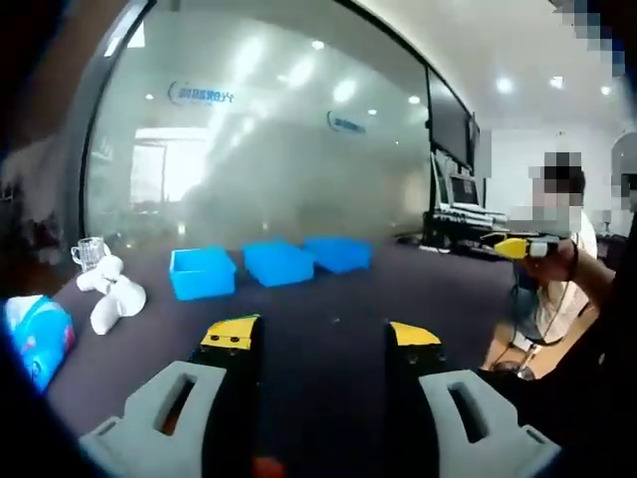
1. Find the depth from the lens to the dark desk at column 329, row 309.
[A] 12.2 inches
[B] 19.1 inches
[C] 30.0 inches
A
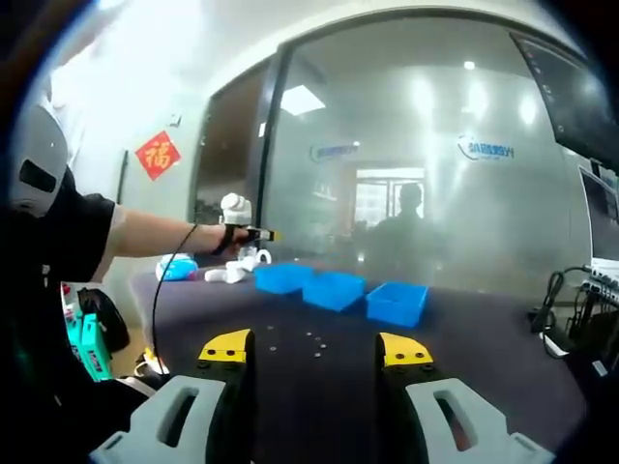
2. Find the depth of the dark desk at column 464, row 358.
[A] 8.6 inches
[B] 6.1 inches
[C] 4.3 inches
A
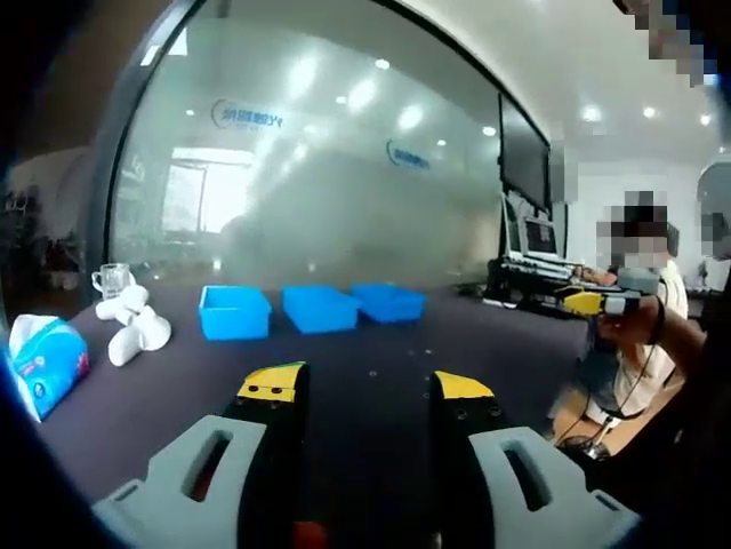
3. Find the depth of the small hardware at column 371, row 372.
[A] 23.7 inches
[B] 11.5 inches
B
